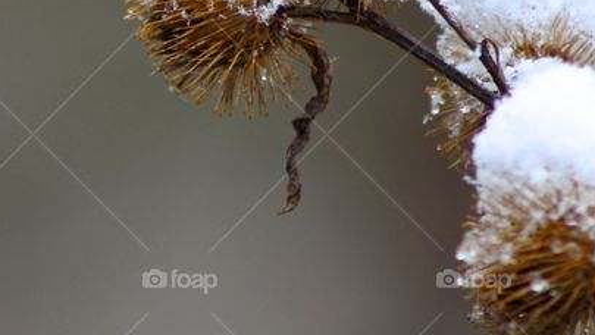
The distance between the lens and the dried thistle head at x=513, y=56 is 9.6 inches.
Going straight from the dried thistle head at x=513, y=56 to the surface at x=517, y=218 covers 1.5 inches.
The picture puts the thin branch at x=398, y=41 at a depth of 9.0 inches.
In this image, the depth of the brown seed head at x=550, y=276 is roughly 8.1 inches.
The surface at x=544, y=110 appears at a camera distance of 8.2 inches.
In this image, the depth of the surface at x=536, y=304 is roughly 8.2 inches.
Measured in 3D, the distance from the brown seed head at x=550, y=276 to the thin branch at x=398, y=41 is 1.5 inches.
